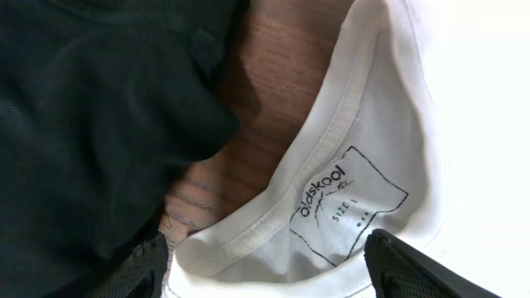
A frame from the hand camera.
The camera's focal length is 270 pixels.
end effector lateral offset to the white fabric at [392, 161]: Right by 68 millimeters
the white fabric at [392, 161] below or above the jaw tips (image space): Above
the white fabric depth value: 143 millimeters
